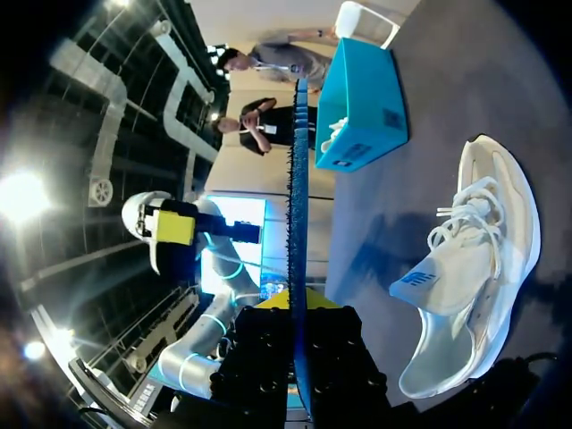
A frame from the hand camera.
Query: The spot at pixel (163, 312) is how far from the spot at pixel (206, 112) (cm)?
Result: approx. 665.2cm
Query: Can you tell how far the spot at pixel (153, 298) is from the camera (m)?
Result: approx. 4.034m
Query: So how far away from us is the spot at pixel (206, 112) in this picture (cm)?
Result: approx. 492.7cm
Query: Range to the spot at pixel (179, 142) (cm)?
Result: approx. 440.2cm
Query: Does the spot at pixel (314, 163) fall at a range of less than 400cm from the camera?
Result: yes
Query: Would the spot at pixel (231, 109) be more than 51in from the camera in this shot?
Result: yes
